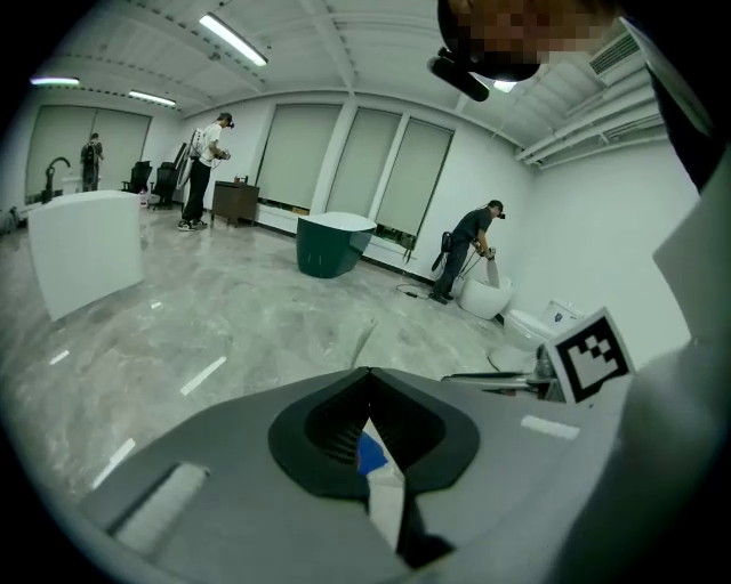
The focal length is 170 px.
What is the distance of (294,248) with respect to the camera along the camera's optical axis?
92.58 inches

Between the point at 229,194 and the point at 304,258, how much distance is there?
7.790 feet

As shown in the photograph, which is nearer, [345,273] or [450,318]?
[450,318]

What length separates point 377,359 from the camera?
2.931ft

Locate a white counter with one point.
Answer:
(86, 257)

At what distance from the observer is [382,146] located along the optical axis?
7.763ft

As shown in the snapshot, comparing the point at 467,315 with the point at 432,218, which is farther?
the point at 432,218

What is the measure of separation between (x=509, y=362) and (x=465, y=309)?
46.68 inches

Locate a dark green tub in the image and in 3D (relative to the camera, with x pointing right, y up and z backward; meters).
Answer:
(332,242), at (-0.315, 0.398, -1.468)

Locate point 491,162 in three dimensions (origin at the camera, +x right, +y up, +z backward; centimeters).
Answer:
(194.3, 198.8, -202.8)

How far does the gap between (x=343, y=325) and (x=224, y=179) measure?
14.021 feet

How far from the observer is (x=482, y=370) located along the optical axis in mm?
1035

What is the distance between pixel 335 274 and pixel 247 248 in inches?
46.09

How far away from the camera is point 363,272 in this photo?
2309 millimetres

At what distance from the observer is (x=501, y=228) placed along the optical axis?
7.550ft

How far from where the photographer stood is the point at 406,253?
271.2 cm

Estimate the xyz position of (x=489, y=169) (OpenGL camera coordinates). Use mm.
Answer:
(1898, 1871, -2073)

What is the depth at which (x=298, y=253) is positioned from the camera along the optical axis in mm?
1568

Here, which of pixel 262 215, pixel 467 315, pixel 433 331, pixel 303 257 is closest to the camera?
pixel 433 331
